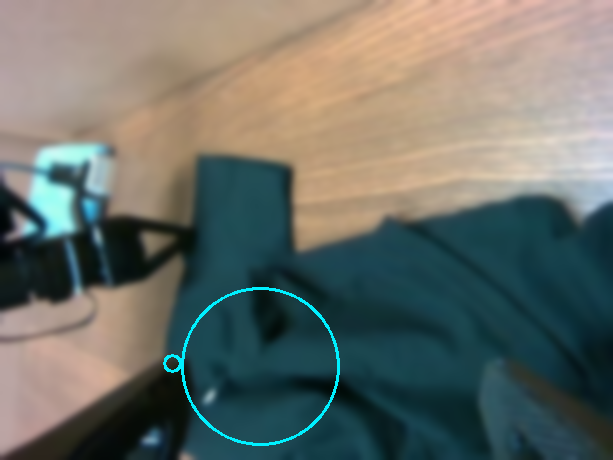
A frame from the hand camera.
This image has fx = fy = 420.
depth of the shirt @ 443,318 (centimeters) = 26
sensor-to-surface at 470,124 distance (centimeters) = 26
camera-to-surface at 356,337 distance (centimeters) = 29
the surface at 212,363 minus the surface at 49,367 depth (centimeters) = -38
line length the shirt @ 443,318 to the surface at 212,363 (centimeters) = 25
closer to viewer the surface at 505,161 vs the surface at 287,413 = surface at 505,161
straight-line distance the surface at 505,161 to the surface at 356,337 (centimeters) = 15
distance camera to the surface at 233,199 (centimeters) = 43
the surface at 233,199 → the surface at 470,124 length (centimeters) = 25
